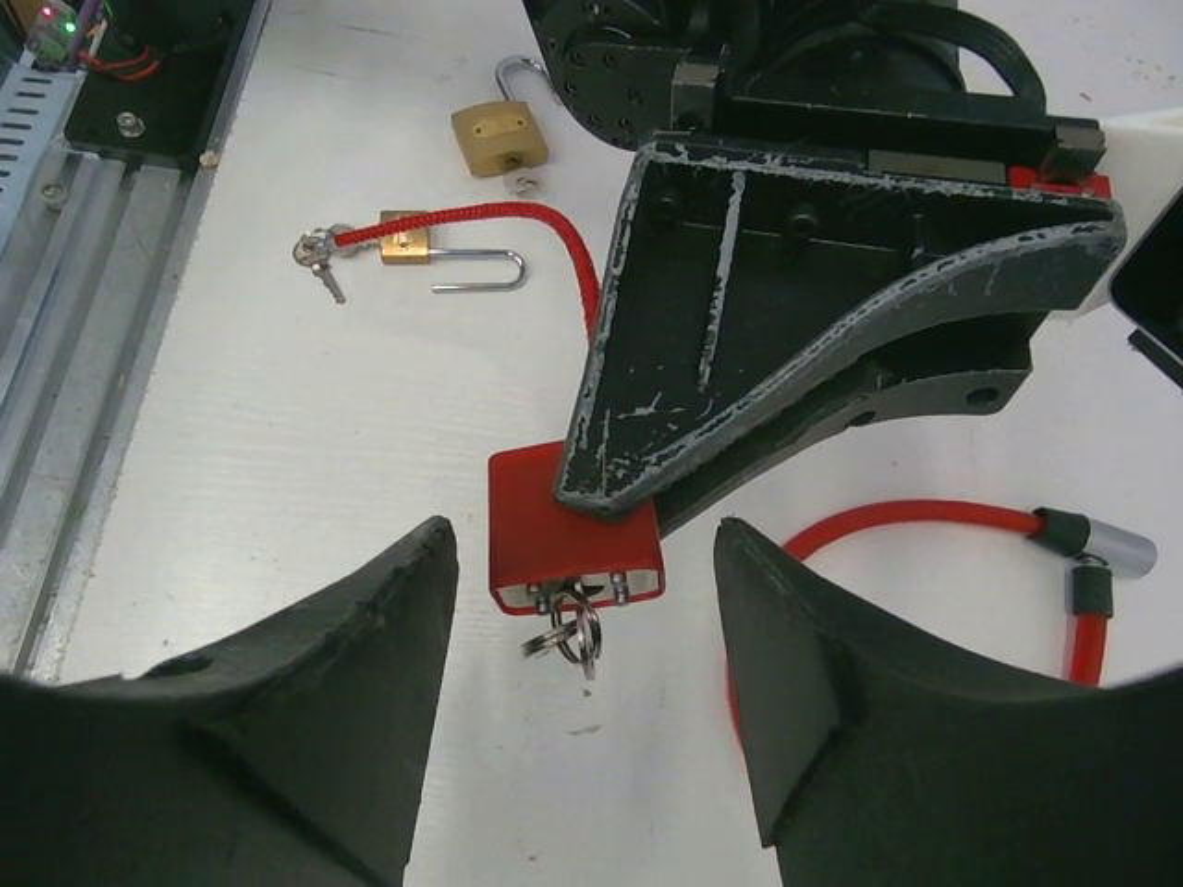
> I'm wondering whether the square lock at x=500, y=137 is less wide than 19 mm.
No.
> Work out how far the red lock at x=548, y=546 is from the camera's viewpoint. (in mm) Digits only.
138
